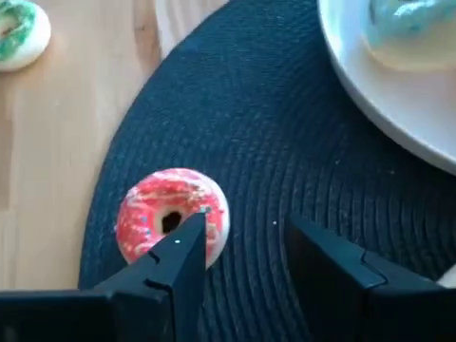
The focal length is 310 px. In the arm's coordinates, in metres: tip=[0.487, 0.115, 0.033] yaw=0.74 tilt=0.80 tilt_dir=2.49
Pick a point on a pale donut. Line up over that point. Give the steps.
Pale donut: pixel (426, 34)
Going straight down, the gripper lands at: (257, 242)
Offset right in the image ≈ 0.073 m
Offset up in the image ≈ 0.069 m
Image right, in the arm's axes = (cos(yaw), sin(yaw)) = (cos(0.74), sin(0.74)) = (0.738, 0.674)
Image up, in the arm's axes = (-sin(yaw), cos(yaw)) = (-0.674, 0.738)
Move = offset right · image right + offset up · image up = 0.073 · (0.738, 0.674) + 0.069 · (-0.674, 0.738) = (0.007, 0.100) m
Target = tip + move = (0.487, 0.115) + (0.007, 0.100) = (0.494, 0.215) m
Distance to move = √(0.007² + 0.100²) = 0.100 m
Lined up before moving (within 0.02 m)? 0.100 ≥ 0.02, so no
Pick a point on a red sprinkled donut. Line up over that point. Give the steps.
Red sprinkled donut: pixel (176, 193)
Going straight down, the gripper lands at: (257, 242)
Offset right in the image ≈ -0.033 m
Offset up in the image ≈ 0.018 m
Image right, in the arm's axes = (cos(yaw), sin(yaw)) = (cos(0.74), sin(0.74)) = (0.738, 0.674)
Image up, in the arm's axes = (-sin(yaw), cos(yaw)) = (-0.674, 0.738)
Move = offset right · image right + offset up · image up = -0.033 · (0.738, 0.674) + 0.018 · (-0.674, 0.738) = (-0.036, -0.009) m
Target = tip + move = (0.487, 0.115) + (-0.036, -0.009) = (0.451, 0.106) m
Distance to move = √((-0.036)² + (-0.009)²) = 0.037 m
Lined up before moving (within 0.02 m)? 0.037 ≥ 0.02, so no
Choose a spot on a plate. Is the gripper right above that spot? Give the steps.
Plate: pixel (436, 110)
Going straight down, the gripper lands at: (257, 242)
Offset right in the image ≈ 0.088 m
Offset up in the image ≈ 0.058 m
Image right, in the arm's axes = (cos(yaw), sin(yaw)) = (cos(0.74), sin(0.74)) = (0.738, 0.674)
Image up, in the arm's axes = (-sin(yaw), cos(yaw)) = (-0.674, 0.738)
Move = offset right · image right + offset up · image up = 0.088 · (0.738, 0.674) + 0.058 · (-0.674, 0.738) = (0.026, 0.102) m
Target = tip + move = (0.487, 0.115) + (0.026, 0.102) = (0.513, 0.217) m
Distance to move = √(0.026² + 0.102²) = 0.105 m
Lined up (within 0.02 m)? 0.105 ≥ 0.02, so no
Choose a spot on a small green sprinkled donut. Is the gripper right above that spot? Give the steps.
Small green sprinkled donut: pixel (8, 32)
Going straight down, the gripper lands at: (257, 242)
Offset right in the image ≈ -0.148 m
Offset up in the image ≈ 0.130 m
Image right, in the arm's axes = (cos(yaw), sin(yaw)) = (cos(0.74), sin(0.74)) = (0.738, 0.674)
Image up, in the arm's axes = (-sin(yaw), cos(yaw)) = (-0.674, 0.738)
Move = offset right · image right + offset up · image up = -0.148 · (0.738, 0.674) + 0.130 · (-0.674, 0.738) = (-0.197, -0.004) m
Target = tip + move = (0.487, 0.115) + (-0.197, -0.004) = (0.290, 0.111) m
Distance to move = √((-0.197)² + (-0.004)²) = 0.197 m
Lined up (within 0.02 m)? 0.197 ≥ 0.02, so no
